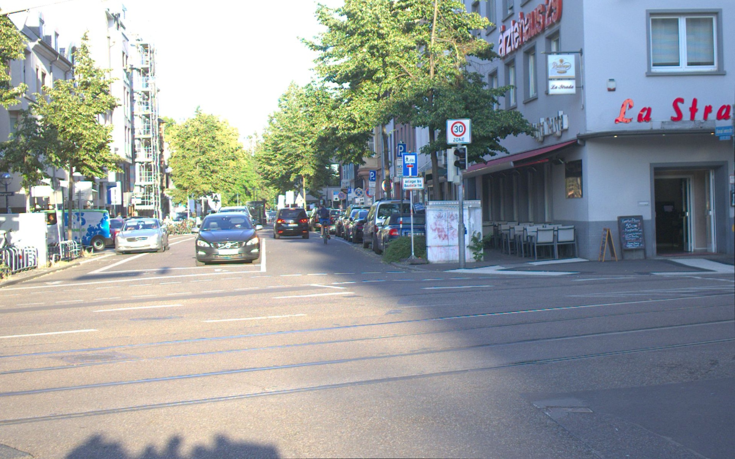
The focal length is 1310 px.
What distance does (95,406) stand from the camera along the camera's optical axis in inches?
388

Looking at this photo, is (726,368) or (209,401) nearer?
(209,401)

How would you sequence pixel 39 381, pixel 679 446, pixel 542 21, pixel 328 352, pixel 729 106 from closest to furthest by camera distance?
pixel 679 446 → pixel 39 381 → pixel 328 352 → pixel 729 106 → pixel 542 21

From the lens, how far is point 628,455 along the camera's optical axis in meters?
7.65

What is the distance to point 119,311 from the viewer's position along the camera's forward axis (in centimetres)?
1973

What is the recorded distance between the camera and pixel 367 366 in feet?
39.4

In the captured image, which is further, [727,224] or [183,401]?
[727,224]

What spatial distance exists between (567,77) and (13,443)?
27.0m

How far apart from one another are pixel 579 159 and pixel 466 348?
915 inches

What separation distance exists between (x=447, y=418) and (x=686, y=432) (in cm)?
161

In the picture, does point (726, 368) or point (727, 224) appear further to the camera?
point (727, 224)

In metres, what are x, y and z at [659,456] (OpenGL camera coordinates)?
(1.71, -1.34, -7.64)

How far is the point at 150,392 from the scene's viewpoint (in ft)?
34.7

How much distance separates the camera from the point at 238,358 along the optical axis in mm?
12744

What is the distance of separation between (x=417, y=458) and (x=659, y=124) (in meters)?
27.3

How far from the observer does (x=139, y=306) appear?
20.8m

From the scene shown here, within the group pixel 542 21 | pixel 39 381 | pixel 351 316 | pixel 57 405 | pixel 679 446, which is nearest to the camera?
pixel 679 446

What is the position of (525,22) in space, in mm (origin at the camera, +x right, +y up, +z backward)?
(5200, 6551, -42648)

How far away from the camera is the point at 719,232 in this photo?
35.8m

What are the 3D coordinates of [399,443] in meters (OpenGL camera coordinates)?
(0.21, -1.33, -8.00)

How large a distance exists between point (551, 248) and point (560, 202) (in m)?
2.90

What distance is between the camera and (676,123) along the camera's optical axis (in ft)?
111

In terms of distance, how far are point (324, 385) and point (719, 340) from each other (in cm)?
487
